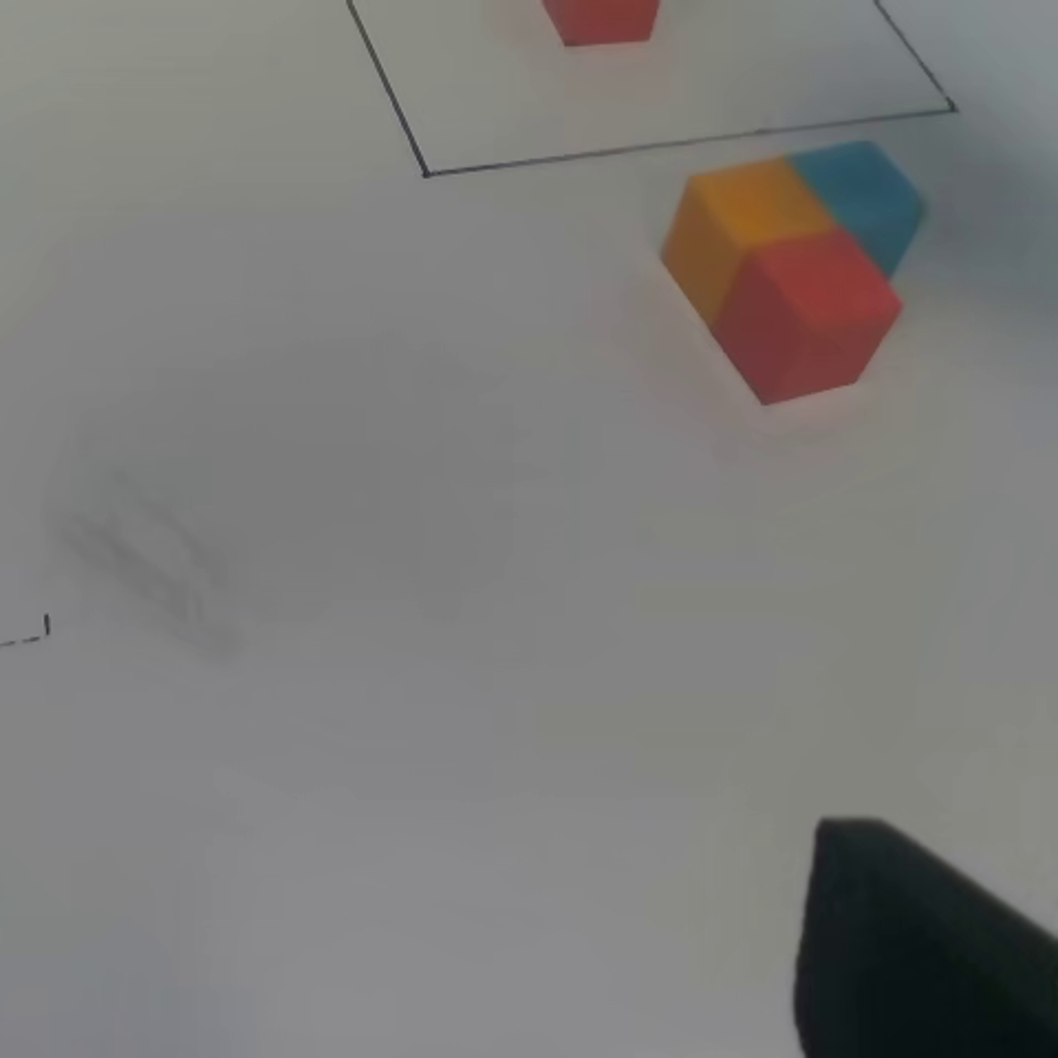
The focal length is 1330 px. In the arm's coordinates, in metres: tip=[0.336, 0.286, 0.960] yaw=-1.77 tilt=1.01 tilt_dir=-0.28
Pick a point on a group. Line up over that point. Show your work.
Group: at (783, 252)
Where the gripper would land: below the picture
Error right in the picture ≈ 0.158 m
Error up in the picture ≈ 0.277 m
Picture right, in the arm's axes = (cos(yaw), sin(yaw)) = (cos(-1.77), sin(-1.77)) = (-0.198, -0.980)
Picture up, in the arm's axes = (-sin(yaw), cos(yaw)) = (0.980, -0.198)
Move = error right × picture right + error up × picture up = 0.158 × (-0.198, -0.980) + 0.277 × (0.980, -0.198) = (0.240, -0.210) m
Target = tip + move = (0.336, 0.286) + (0.240, -0.210) = (0.576, 0.076) m
Length of the move = √(0.240² + (-0.210)²) = 0.319 m
Lined up already (within 0.02 m)? 0.319 ≥ 0.02, so no
